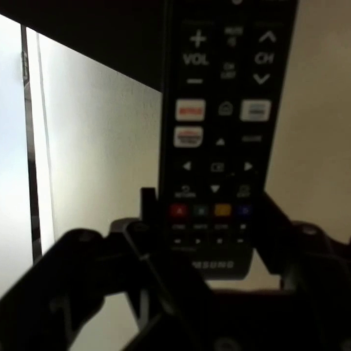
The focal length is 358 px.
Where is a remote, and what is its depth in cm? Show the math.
Location: (222, 126)
Edge pixels: (161, 135), (272, 140)
Span in pixels = sqrt((272 - 161)^2 + (140 - 135)^2) = 111 px
True span: about 4.3 cm
Depth = focal length * true span / span in pixels = 358 * 4.3 / 111 = 13.9 cm
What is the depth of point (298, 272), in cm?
10.4
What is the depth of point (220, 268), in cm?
16.3
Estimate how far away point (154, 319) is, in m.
0.088
